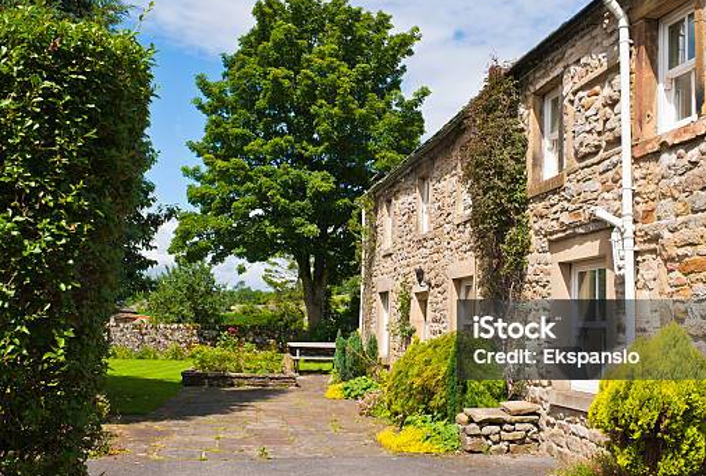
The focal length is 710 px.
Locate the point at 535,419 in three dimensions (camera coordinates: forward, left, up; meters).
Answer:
(9.62, -2.49, -2.49)

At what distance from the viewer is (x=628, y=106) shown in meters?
7.65

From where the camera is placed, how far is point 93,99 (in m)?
4.43

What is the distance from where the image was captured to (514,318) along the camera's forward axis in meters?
10.5

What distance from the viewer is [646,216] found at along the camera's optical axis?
7.38 m

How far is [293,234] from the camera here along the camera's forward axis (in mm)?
25823

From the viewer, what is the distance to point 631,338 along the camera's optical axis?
7430 mm

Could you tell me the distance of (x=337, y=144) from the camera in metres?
26.5

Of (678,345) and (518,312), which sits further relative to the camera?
(518,312)

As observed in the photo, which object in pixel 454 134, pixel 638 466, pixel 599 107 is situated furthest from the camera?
pixel 454 134

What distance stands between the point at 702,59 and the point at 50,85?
5651 mm

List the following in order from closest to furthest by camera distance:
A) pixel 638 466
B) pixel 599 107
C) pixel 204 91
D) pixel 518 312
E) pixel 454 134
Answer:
1. pixel 638 466
2. pixel 599 107
3. pixel 518 312
4. pixel 454 134
5. pixel 204 91

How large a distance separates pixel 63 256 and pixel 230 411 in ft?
34.4

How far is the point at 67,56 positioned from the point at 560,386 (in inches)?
287

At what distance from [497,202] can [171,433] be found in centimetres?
616

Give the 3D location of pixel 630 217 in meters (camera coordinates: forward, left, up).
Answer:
(7.53, -2.97, 0.22)

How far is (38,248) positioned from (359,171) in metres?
23.2

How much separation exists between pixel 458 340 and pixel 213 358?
1118 centimetres

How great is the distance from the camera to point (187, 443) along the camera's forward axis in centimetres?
1030

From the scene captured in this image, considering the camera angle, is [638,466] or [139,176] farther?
[638,466]

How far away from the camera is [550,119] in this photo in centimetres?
1020

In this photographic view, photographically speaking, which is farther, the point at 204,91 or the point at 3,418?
the point at 204,91

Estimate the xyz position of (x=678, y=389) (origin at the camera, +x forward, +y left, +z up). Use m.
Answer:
(5.87, -2.74, -1.27)
